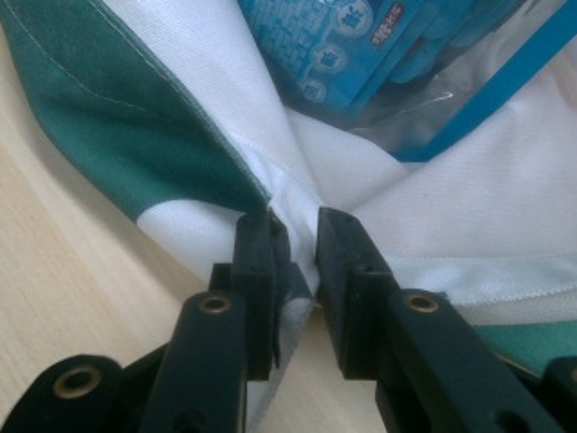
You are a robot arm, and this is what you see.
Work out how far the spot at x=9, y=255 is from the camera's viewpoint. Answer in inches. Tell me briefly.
Seen from the camera, the spot at x=9, y=255 lies at a depth of 5 in.

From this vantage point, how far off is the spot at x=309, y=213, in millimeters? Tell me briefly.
The spot at x=309, y=213 has a depth from the camera of 106 mm.

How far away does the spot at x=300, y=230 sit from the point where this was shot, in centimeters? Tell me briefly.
The depth of the spot at x=300, y=230 is 10 cm.

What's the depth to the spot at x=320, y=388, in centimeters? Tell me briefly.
The z-distance from the camera to the spot at x=320, y=388 is 13 cm.

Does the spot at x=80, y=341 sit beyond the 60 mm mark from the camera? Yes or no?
Yes.

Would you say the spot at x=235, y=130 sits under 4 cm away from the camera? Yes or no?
No.

